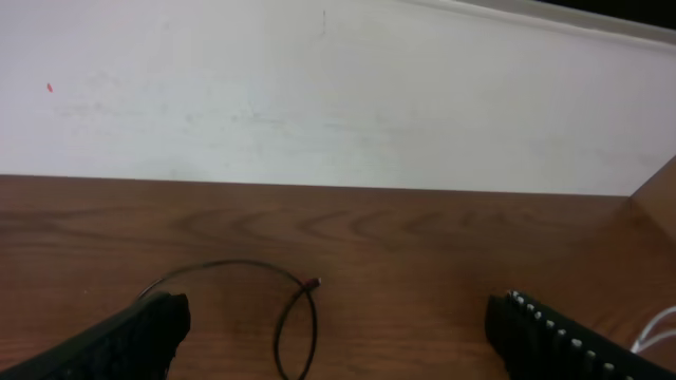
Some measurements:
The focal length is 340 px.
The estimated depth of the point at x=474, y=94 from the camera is 59 cm.
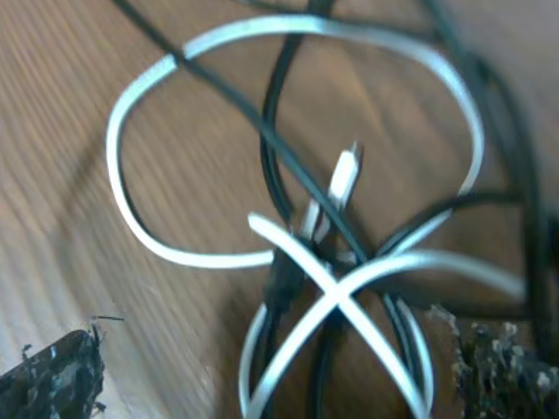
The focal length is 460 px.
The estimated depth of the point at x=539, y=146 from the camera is 19 cm.
